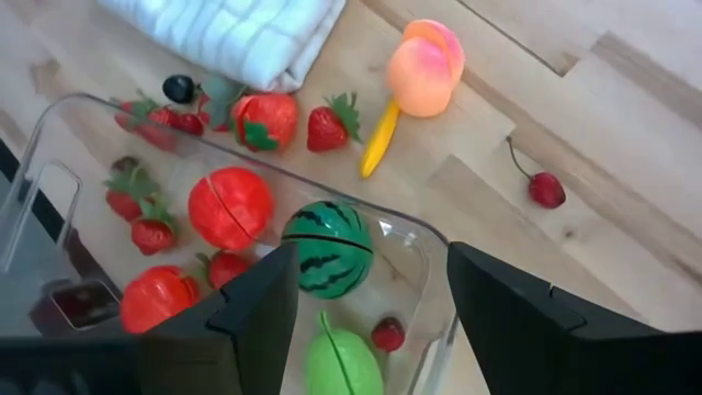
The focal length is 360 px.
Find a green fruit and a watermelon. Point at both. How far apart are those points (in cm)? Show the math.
Green fruit: at (342, 368), depth ~ 21.7 cm
Watermelon: at (327, 247), depth ~ 20.9 cm
Difference across the image ~ 7.5 cm
Depth difference = 21.7 - 20.9 = 0.8 cm
Straight-line distance = sqrt(difference across the image**2 + depth difference**2) = sqrt(7.5**2 + 0.8**2) = 7.5 cm
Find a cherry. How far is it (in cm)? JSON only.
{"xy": [545, 189], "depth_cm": 22.9}
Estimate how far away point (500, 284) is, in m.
0.077
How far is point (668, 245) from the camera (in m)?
0.225
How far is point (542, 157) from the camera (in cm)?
24.5
